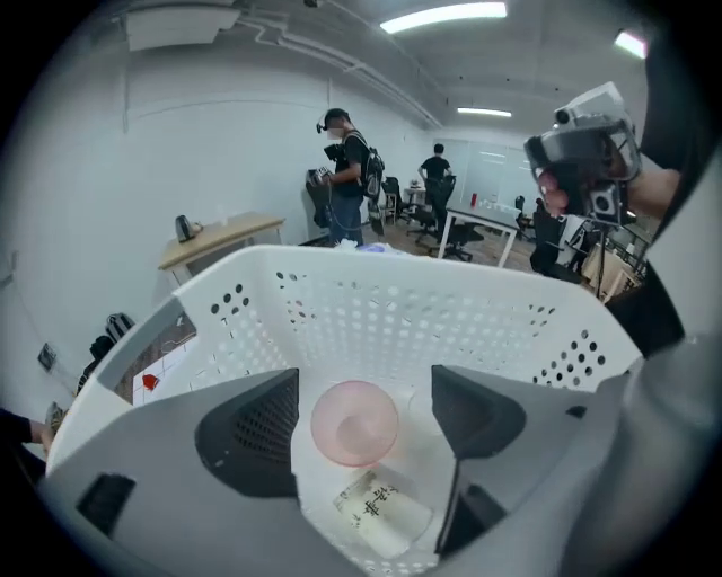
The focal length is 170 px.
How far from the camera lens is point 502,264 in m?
1.563

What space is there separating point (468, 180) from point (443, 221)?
11.235 feet

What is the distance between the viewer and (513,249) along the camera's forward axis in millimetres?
2810

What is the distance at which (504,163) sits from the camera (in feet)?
10.122

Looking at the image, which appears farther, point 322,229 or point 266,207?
point 322,229

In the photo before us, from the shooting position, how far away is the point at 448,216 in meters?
1.755

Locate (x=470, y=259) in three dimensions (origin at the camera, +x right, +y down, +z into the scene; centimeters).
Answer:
(159.1, -41.5, 231.7)

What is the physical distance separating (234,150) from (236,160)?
0.403 ft

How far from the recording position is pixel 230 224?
1249mm

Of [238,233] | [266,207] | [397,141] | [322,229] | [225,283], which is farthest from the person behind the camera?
[397,141]

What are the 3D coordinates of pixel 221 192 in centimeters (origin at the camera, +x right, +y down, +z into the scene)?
(-160.6, -106.7, 142.2)

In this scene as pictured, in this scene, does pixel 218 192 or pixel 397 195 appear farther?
pixel 397 195

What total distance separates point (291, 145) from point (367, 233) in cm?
194.3

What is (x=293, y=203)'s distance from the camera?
220.3 centimetres

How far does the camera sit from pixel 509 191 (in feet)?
10.837

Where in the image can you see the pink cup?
[355,420]

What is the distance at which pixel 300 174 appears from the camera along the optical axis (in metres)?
2.077

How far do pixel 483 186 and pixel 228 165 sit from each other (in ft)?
18.058
